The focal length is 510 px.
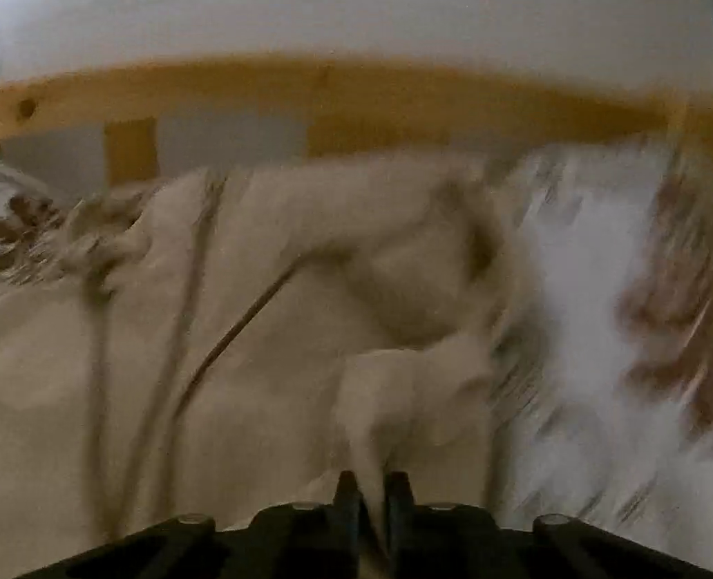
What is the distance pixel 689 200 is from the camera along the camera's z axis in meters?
0.290

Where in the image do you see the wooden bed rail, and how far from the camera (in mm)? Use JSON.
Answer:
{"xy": [298, 83], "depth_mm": 411}

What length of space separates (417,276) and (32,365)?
24.5 cm

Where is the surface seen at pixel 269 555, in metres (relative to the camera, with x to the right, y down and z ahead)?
(-0.014, 0.042, 0.073)

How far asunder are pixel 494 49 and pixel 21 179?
0.477m

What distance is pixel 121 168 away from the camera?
444 millimetres

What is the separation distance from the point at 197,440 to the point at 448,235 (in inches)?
6.43

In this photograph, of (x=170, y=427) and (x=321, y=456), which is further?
(x=170, y=427)

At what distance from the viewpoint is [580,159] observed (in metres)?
0.350

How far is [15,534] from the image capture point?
0.701 ft

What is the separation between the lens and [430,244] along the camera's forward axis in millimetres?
266

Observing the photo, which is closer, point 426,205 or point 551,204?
point 426,205

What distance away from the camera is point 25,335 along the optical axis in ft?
0.981

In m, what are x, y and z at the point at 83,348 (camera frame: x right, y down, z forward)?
(-0.170, 0.032, 0.289)

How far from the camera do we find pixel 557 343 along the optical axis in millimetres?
256

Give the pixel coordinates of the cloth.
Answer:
[388, 394]

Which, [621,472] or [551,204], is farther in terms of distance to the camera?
[551,204]

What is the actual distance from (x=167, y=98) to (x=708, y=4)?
55.1 cm

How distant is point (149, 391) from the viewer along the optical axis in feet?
0.852
